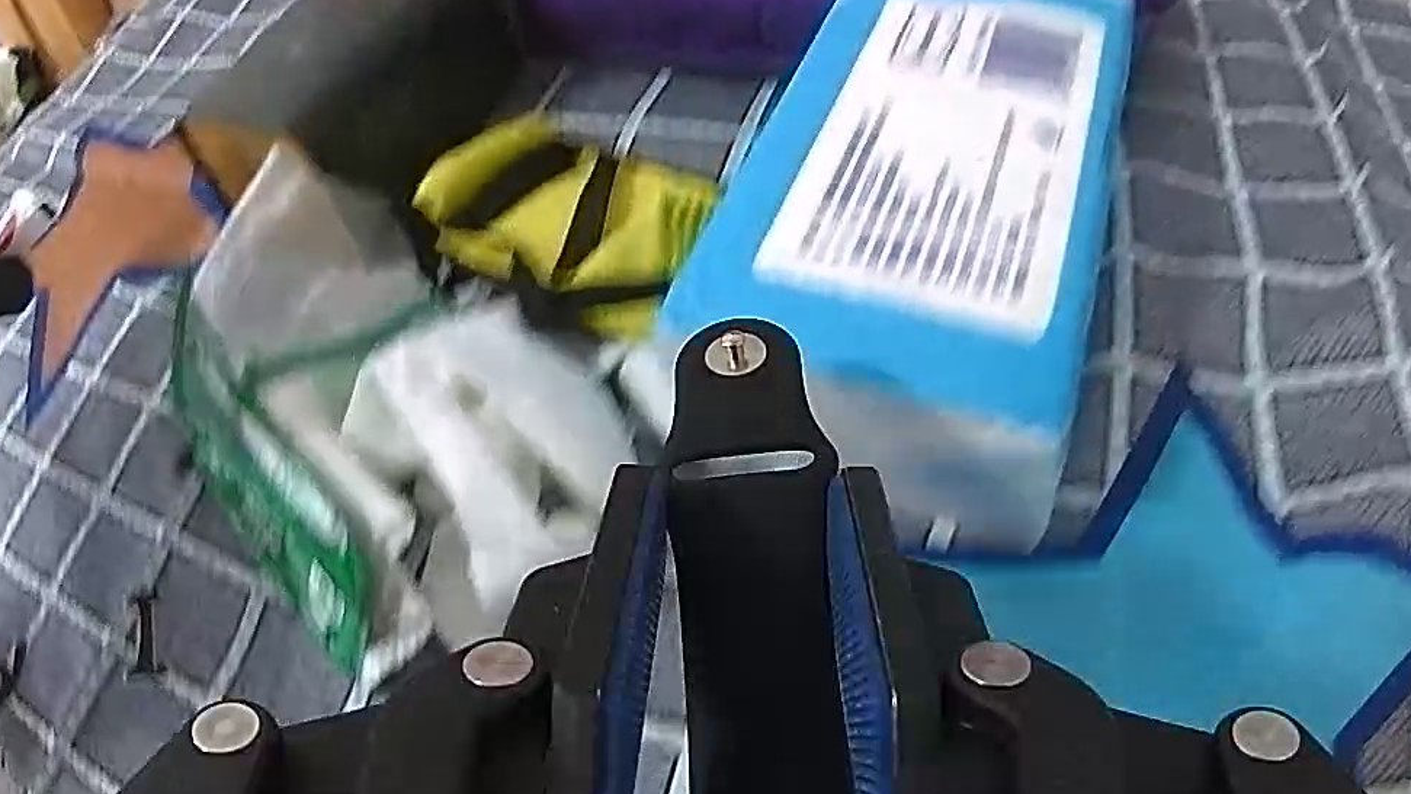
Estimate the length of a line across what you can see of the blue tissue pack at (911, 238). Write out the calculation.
Physical size ≈ 8.8 cm
Opposite edges: (719, 200), (1098, 275)
Apparent size = √((1098 - 719)² + (275 - 200)²) = 386 px
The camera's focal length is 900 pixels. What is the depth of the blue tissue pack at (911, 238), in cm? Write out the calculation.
Distance from the camera = focal length · physical size / apparent size = 900 · 8.8 / 386 = 20.5 cm
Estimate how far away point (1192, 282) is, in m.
0.24
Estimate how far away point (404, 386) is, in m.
0.20
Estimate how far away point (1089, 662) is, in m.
0.17
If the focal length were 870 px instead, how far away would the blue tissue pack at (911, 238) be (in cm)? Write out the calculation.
Distance from the camera = focal length · physical size / apparent size = 870 · 8.8 / 386 = 19.8 cm
